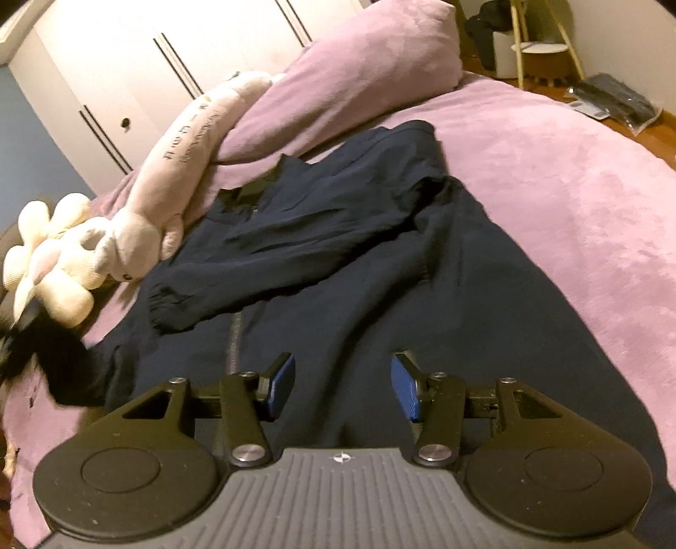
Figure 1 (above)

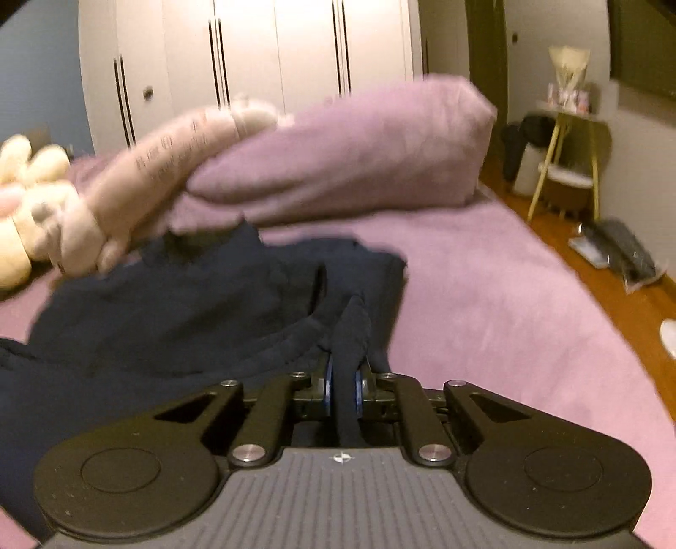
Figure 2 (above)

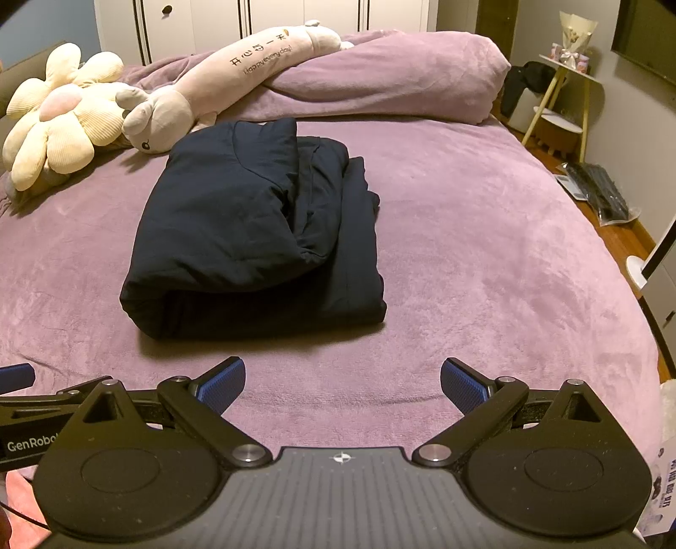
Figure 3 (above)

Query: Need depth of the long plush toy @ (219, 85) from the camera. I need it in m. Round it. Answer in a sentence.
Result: The distance from the camera to the long plush toy @ (219, 85) is 0.59 m.
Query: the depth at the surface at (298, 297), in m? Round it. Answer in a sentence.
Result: The z-distance from the camera to the surface at (298, 297) is 0.28 m.
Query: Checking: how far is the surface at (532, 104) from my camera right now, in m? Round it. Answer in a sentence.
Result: From the viewpoint of this photo, the surface at (532, 104) is 1.68 m away.
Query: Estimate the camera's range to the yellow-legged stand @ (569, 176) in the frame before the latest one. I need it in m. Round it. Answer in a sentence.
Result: The yellow-legged stand @ (569, 176) in the frame before the latest one has a depth from the camera of 1.47 m.
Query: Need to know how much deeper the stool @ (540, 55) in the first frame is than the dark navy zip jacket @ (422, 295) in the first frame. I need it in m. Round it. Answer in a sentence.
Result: Along the depth axis, the stool @ (540, 55) in the first frame lies beyond the dark navy zip jacket @ (422, 295) in the first frame by 0.99 m.
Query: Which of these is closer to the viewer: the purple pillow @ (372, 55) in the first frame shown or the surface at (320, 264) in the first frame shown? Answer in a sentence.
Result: Weighing the purple pillow @ (372, 55) in the first frame shown against the surface at (320, 264) in the first frame shown for camera distance, the nearer is the surface at (320, 264) in the first frame shown.
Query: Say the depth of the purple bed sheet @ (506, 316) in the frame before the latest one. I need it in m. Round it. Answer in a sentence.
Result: From the lens, the purple bed sheet @ (506, 316) in the frame before the latest one is about 0.29 m away.
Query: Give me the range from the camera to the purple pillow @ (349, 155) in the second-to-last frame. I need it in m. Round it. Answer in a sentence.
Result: The camera is separated from the purple pillow @ (349, 155) in the second-to-last frame by 0.49 m.
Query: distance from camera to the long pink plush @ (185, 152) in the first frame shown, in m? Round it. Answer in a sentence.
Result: The camera is separated from the long pink plush @ (185, 152) in the first frame shown by 0.58 m.
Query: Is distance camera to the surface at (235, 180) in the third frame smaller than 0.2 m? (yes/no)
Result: no
